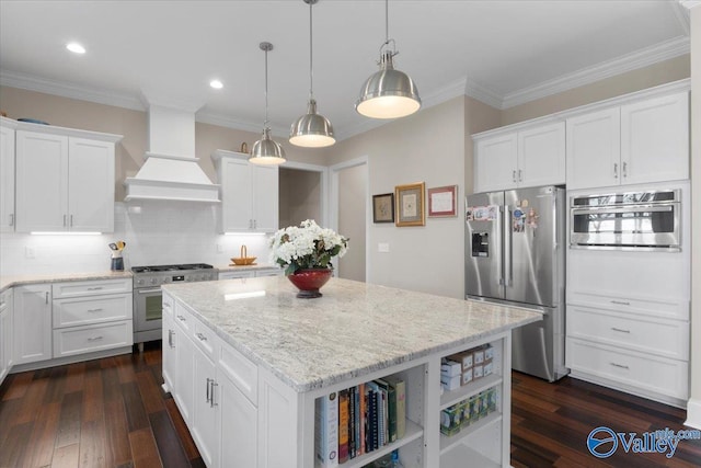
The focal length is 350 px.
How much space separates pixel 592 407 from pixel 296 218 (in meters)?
5.57

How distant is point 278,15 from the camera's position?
261 cm

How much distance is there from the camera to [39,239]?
12.2 ft

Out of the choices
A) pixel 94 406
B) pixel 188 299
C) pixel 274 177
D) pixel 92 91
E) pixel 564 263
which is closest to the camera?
pixel 188 299

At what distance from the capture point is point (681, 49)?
2922 mm

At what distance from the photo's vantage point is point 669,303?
8.42 ft

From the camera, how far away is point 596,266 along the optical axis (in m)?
2.93

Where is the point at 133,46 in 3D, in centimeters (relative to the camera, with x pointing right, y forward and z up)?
(-187, 302, 161)

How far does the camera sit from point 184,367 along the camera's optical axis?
7.27 ft

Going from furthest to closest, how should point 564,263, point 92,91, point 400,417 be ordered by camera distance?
point 92,91 > point 564,263 > point 400,417

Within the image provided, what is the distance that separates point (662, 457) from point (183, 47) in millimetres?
4481

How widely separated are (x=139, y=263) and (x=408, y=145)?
3.59 meters

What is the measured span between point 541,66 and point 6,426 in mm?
5141

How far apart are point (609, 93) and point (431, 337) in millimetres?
3393

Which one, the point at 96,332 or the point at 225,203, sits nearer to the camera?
the point at 96,332

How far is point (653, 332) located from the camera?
264 centimetres

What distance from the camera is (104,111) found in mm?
4055

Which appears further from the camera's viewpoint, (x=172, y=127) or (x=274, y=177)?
(x=274, y=177)

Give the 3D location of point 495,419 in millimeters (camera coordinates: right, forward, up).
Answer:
(699, 1692, -892)

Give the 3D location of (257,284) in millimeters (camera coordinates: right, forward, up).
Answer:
(-734, 2787, -400)

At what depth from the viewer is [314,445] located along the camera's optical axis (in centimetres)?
115

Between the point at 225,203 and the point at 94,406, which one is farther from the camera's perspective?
the point at 225,203

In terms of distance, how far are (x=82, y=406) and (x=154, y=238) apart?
217 centimetres
